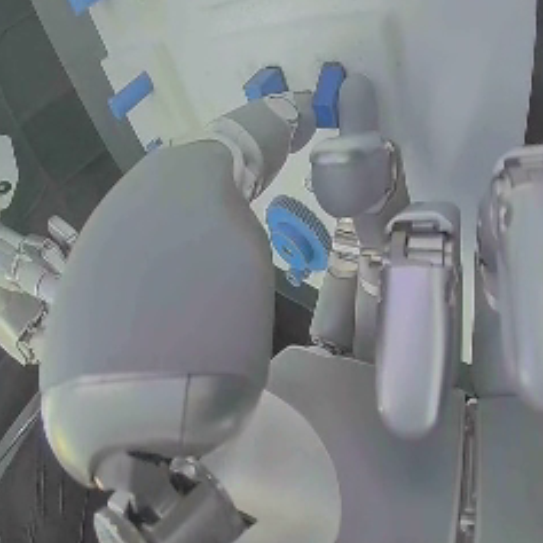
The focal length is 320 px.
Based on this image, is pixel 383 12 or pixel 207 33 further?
pixel 207 33

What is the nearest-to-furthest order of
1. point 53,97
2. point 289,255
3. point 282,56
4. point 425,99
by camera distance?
point 425,99, point 282,56, point 289,255, point 53,97

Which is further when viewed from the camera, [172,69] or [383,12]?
[172,69]

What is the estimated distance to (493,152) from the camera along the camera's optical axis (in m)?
0.096

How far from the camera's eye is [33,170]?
1.042m

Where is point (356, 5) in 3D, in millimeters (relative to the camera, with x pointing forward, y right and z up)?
(93, 31, 77)

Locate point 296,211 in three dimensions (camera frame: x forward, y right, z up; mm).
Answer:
(208, 17, 32)

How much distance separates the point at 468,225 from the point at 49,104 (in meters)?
1.437

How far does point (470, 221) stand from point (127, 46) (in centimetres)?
29.9

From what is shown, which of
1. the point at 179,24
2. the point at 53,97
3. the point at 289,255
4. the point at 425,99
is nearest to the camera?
the point at 425,99

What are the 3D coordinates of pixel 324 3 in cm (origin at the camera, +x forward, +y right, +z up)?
(10.1, 2.0, 8.3)

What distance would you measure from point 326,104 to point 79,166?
1.325 meters

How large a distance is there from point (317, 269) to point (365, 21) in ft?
0.496

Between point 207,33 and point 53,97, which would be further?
point 53,97

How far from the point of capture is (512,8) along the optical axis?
60mm

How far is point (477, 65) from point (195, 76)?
0.582 feet

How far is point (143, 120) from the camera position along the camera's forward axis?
300 mm

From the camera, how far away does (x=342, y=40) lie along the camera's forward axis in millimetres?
105

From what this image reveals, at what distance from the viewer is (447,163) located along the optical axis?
0.114 metres

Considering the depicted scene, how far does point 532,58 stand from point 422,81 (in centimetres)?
4.2

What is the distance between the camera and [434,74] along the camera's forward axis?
0.305 feet

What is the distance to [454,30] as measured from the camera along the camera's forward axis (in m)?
0.077

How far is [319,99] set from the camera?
0.367 feet
